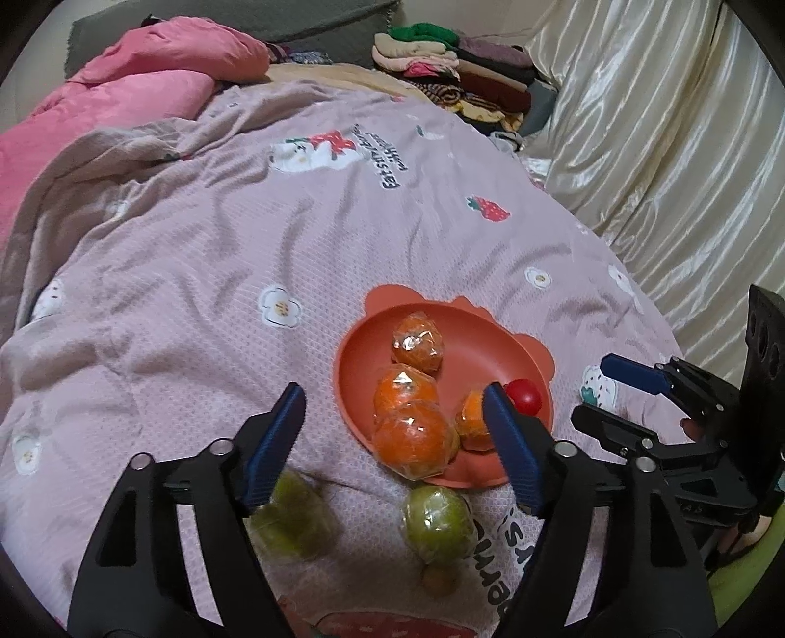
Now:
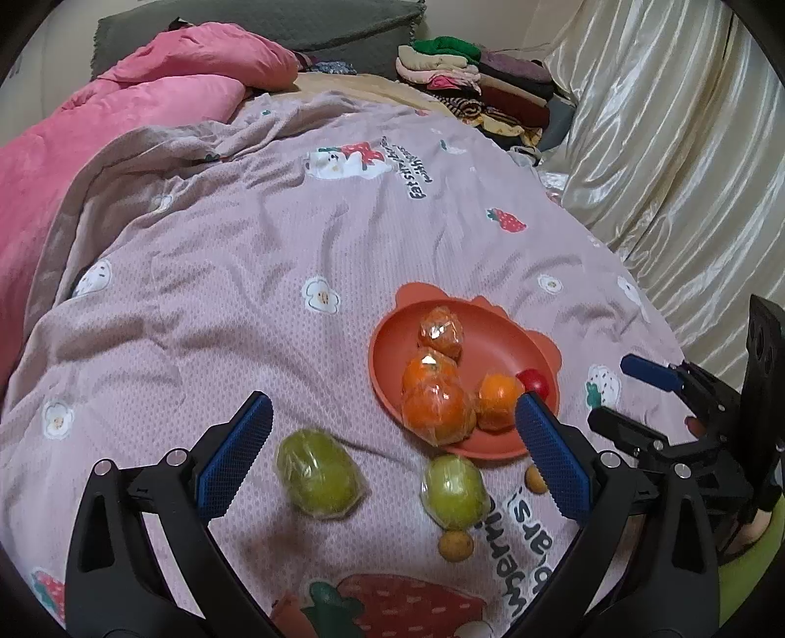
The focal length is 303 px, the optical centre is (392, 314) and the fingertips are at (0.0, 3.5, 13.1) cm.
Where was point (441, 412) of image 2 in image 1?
[415, 448]
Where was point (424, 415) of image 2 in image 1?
[396, 451]
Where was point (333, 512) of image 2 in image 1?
[300, 557]
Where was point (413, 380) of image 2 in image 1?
[385, 404]
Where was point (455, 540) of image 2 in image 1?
[439, 576]
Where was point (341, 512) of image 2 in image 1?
[310, 556]
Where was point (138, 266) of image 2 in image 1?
[89, 284]
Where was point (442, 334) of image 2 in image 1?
[418, 345]
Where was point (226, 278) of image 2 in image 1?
[174, 293]
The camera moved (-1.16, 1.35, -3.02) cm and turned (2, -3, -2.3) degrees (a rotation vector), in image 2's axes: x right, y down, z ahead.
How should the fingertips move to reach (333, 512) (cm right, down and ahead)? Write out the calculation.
Same point in image 1: (300, 557)
Lens distortion: too large to triangulate
Estimated depth ≈ 13.4 cm
Right of the camera ≈ -3.1 cm
Down from the camera ≈ 10.5 cm
From the fingertips = (right, down, depth) − fingertips = (-3.1, 10.5, 13.4) − (0.0, 3.5, 13.1) = (-3.1, 7.0, 0.3) cm
Between the fingers? no
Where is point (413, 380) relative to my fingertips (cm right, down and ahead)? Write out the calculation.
Same point in image 1: (385, 404)
Lens distortion: small
Corrected for the turn = (385, 404) rotated by (-2, 3, 2.3) degrees = (397, 416)
Disparity in y = 416 − 380 = 36 px
Pixels from centre = 416 − 314 = 102 px
Depth = (focal length × move down − pixels from centre × move ahead) ÷ disparity = (303 × 1.35 − 102 × (-3.02)) ÷ 36 = (409.05 − (-308.04)) ÷ 36 = 717.09 ÷ 36 = 19.9 cm
Right of the camera = (x − centre x) × depth ÷ focal length = (413 − 392) × 19.9 ÷ 303 = 1.4 cm
Down from the camera = (y − centre y) × depth ÷ focal length = (380 − 314) × 19.9 ÷ 303 = 4.3 cm
From the fingertips = (right, down, depth) − fingertips = (1.4, 4.3, 19.9) − (0.0, 3.5, 13.1) = (1.4, 0.8, 6.8) cm
Between the fingers? no
